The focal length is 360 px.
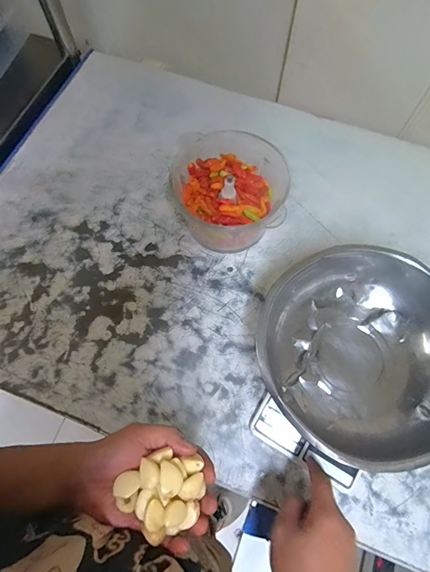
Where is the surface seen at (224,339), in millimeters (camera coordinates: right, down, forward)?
(15, 82, 544)

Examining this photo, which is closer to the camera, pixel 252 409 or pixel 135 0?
pixel 252 409

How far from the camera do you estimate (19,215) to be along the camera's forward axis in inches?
24.19

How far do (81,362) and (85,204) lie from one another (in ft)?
0.899

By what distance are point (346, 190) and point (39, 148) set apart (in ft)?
1.858

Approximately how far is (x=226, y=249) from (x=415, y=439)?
1.199 ft

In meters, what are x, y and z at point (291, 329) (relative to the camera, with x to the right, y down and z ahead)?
(0.108, 0.061, 0.502)

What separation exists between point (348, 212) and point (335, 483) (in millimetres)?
427

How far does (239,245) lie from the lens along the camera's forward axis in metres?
0.579

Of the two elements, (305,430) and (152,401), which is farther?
(152,401)

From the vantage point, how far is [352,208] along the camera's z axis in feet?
2.069

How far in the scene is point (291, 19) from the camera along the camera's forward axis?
29.38 inches

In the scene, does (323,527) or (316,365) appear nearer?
(323,527)

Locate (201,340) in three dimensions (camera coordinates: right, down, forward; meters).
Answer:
(-0.021, 0.083, 0.543)

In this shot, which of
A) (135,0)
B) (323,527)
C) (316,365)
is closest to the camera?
(323,527)

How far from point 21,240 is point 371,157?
2.095 feet

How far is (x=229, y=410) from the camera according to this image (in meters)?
0.508

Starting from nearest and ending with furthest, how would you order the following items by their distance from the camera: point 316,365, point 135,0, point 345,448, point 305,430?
1. point 305,430
2. point 345,448
3. point 316,365
4. point 135,0

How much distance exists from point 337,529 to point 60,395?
1.263ft

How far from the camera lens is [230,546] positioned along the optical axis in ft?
3.768

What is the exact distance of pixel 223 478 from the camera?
1.574 feet

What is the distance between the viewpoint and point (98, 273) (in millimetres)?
581

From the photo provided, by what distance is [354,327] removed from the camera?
1.682 ft
